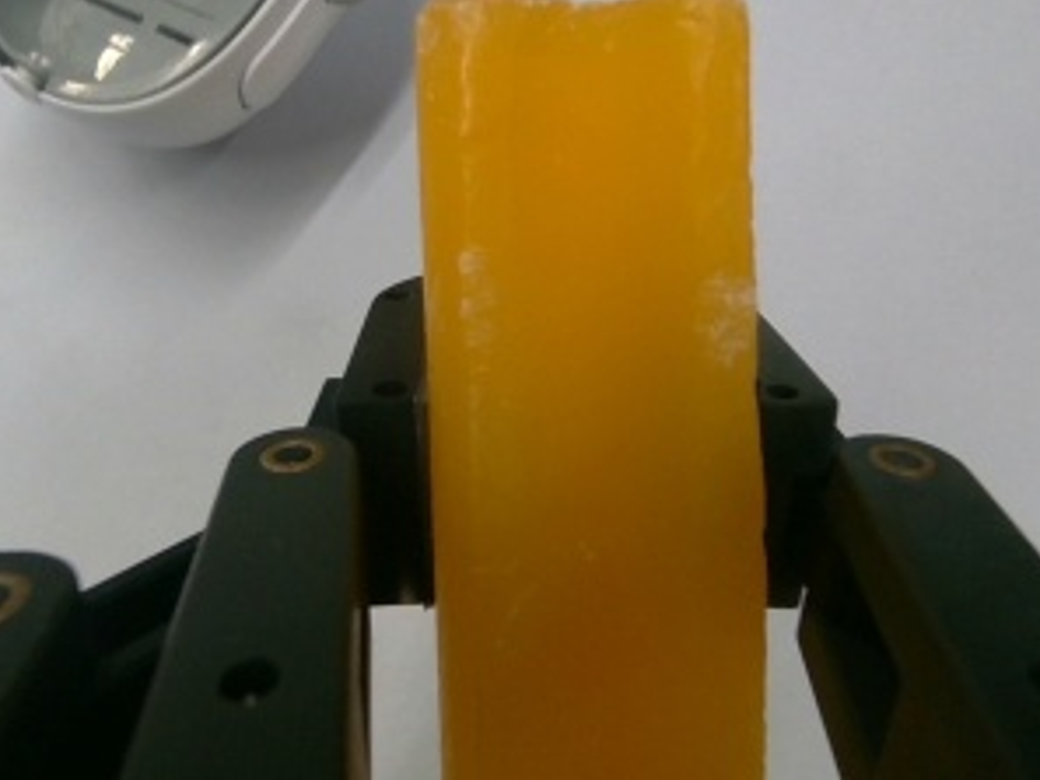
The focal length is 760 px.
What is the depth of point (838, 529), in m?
0.075
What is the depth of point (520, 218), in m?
0.076
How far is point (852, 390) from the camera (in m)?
0.215
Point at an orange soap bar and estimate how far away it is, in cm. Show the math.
Position in the image: (583, 99)
Opposite edges: (427, 390), (753, 380)
Size in pixels = √((753 − 427)² + (390 − 380)²) = 326 px
Physical size ≈ 3.4 cm
Distance from the camera = focal length × physical size / size in pixels = 760 × 3.4 / 326 = 7.9 cm
